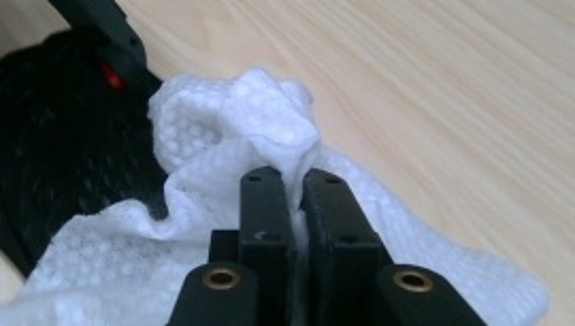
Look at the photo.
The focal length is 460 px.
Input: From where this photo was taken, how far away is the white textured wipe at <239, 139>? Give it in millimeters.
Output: The camera is 101mm from the white textured wipe at <239, 139>.
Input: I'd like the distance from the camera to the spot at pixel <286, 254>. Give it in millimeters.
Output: It's roughly 71mm from the lens.
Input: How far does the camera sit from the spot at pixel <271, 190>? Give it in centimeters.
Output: The depth is 8.6cm.
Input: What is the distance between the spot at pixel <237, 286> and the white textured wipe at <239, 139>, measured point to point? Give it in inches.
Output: Straight line: 1.7in.
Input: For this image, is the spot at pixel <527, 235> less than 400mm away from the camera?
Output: Yes.
